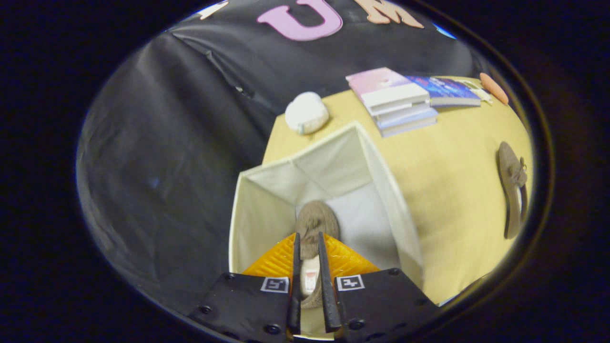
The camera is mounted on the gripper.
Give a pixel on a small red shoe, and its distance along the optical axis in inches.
I can't see the small red shoe here.
